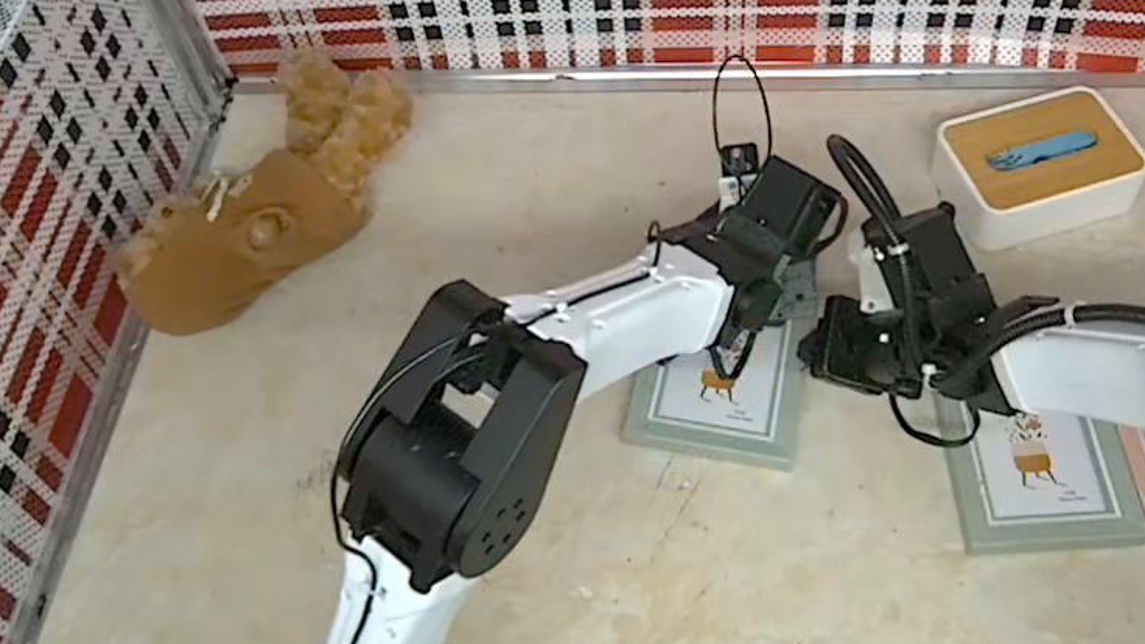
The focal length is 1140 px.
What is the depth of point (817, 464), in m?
0.96
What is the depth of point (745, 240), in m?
0.82
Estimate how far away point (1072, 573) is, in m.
0.90
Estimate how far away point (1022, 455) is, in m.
0.95
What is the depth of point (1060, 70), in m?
1.28
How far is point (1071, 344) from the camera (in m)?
0.67
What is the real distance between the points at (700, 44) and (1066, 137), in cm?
41.2
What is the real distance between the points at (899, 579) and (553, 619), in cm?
27.2
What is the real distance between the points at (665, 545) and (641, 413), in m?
0.11
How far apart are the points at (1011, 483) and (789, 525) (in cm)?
18.7
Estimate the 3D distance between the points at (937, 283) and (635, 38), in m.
0.58
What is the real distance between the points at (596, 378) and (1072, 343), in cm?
27.8
